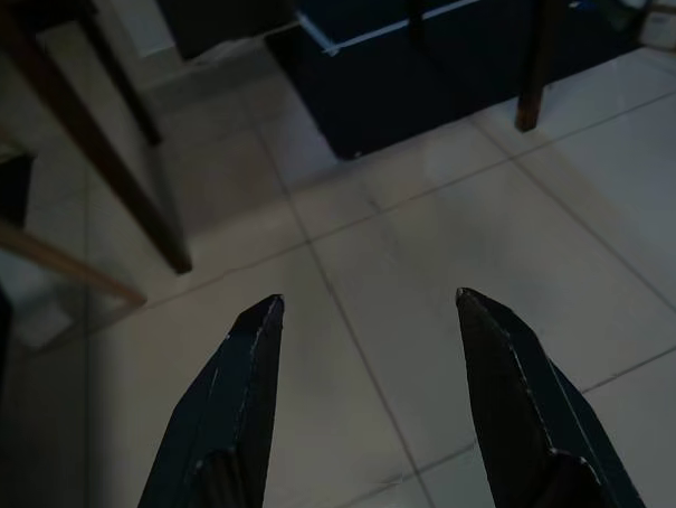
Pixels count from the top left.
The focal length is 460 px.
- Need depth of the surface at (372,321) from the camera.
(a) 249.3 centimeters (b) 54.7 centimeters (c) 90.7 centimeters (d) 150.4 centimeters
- c
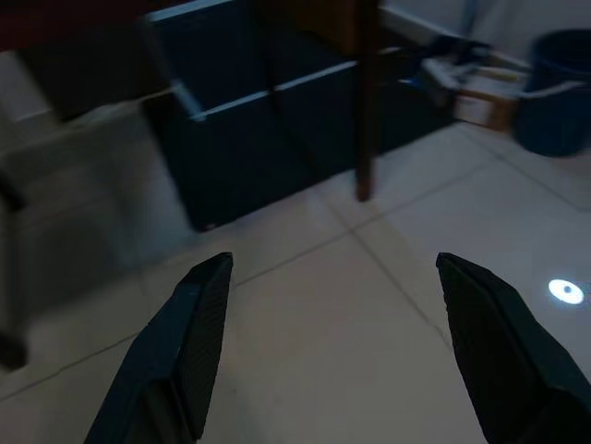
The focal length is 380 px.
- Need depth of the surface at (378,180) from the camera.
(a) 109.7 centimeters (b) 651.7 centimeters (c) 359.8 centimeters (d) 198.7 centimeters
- a
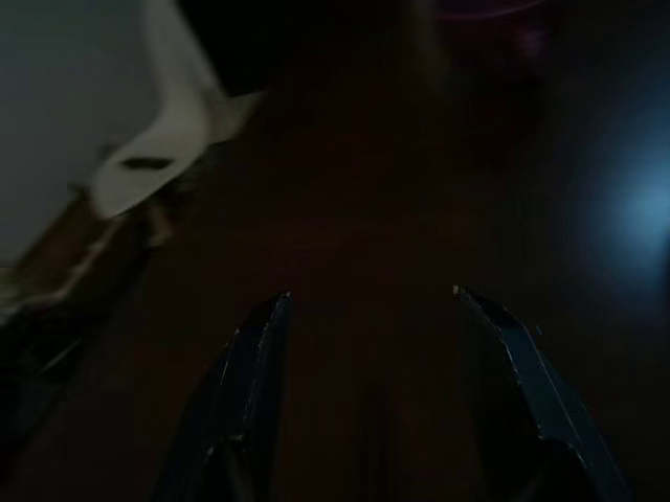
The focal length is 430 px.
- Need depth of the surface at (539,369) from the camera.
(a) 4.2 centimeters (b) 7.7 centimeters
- b
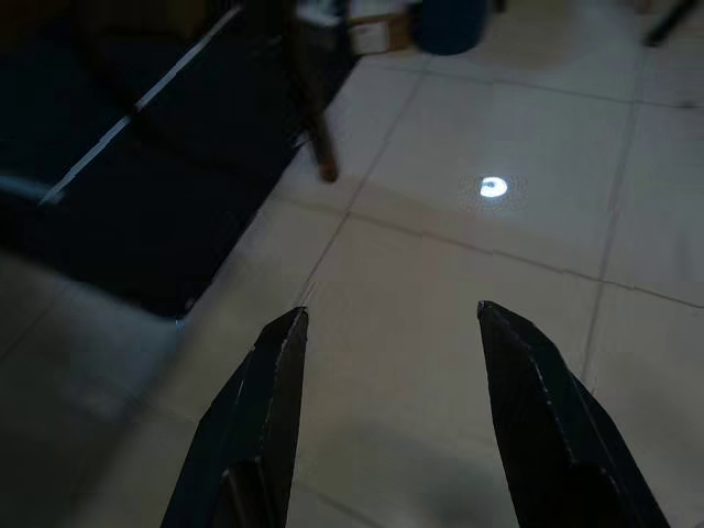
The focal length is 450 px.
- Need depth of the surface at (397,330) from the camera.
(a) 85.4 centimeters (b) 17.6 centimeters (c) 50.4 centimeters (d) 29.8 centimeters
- a
